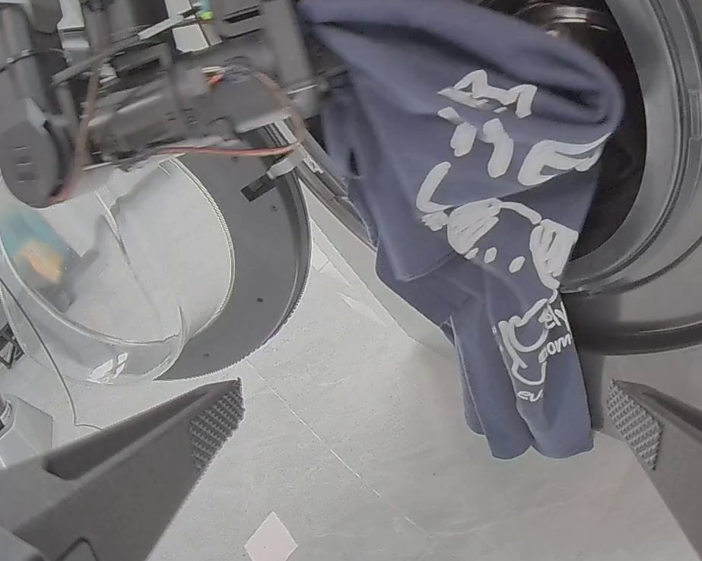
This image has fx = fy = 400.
Query: Point (374, 506) — depth?
[A] 0.316 m
[B] 0.576 m
Result: B
Query: In terms of distance from the camera, by what margin does point (684, 383) exceed point (465, 18)?
[A] 0.101 m
[B] 0.159 m
Result: A
Query: What's the distance from my viewpoint to point (306, 480)?
[A] 1.983 m
[B] 0.677 m
[C] 0.968 m
[D] 1.386 m
Result: B
Query: how far between point (684, 383) and point (465, 18)
[A] 0.285 m
[B] 2.883 m
[C] 0.616 m
[D] 1.333 m
Result: A
Query: How far into the scene is point (688, 71), counting from the camera?
[A] 0.086 m
[B] 0.183 m
[C] 0.392 m
[D] 0.040 m
Result: A
Query: So how far away from us is point (660, 143) in this picture?
[A] 0.059 m
[B] 0.226 m
[C] 0.115 m
[D] 0.442 m
Result: C
Query: Along the viewing direction, how far away is point (485, 136)?
[A] 0.153 m
[B] 0.077 m
Result: A
